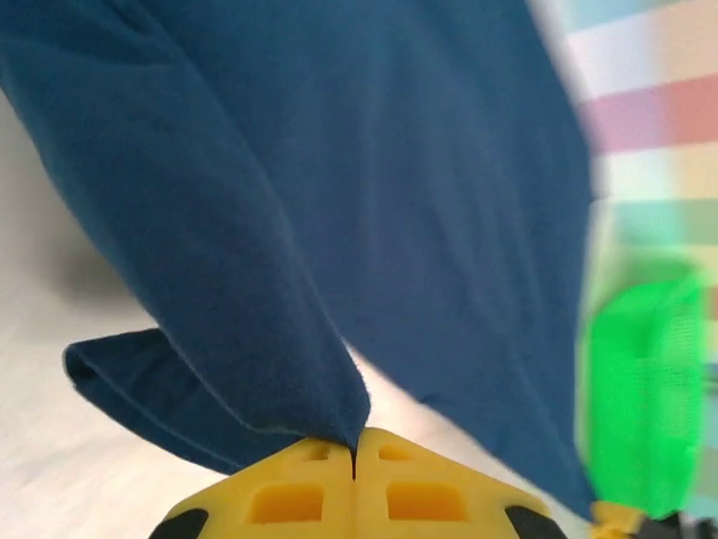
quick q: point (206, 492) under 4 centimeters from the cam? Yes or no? No
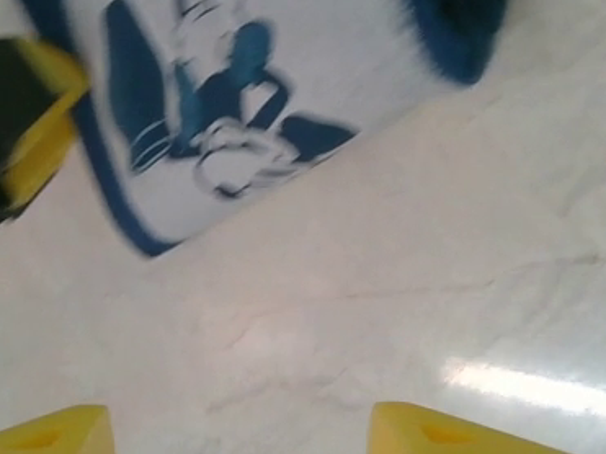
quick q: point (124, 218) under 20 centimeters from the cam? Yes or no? No
